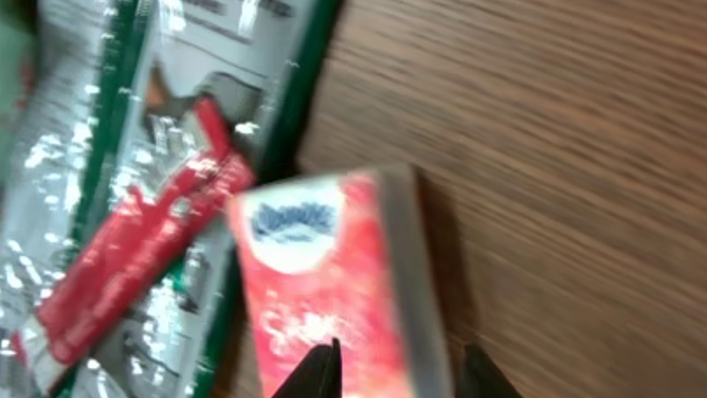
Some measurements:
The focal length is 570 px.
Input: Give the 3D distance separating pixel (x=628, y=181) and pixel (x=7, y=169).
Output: 0.24 m
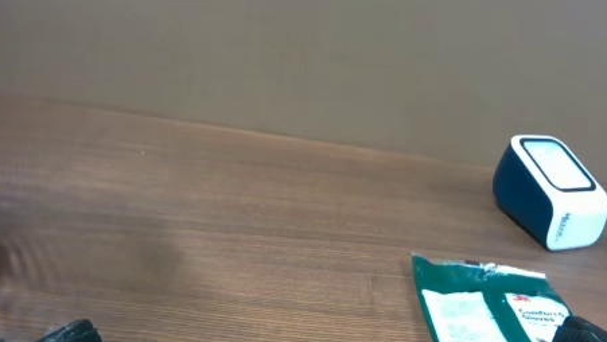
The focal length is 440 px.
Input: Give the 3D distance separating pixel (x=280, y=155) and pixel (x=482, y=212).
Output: 0.26 m
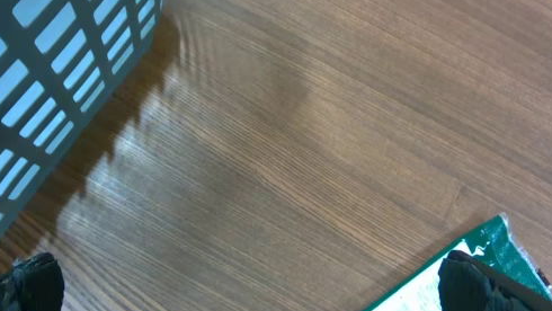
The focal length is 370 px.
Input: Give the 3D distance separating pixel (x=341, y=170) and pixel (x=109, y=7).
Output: 0.22 m
